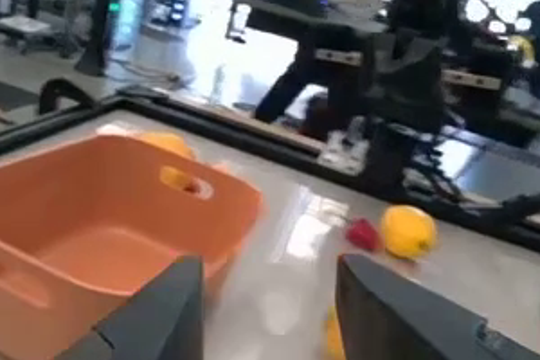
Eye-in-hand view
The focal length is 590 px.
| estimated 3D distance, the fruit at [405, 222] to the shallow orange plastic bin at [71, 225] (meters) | 0.32 |
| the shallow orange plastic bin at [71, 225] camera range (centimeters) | 45 |
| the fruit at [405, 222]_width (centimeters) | 5 |
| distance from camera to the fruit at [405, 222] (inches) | 22 |
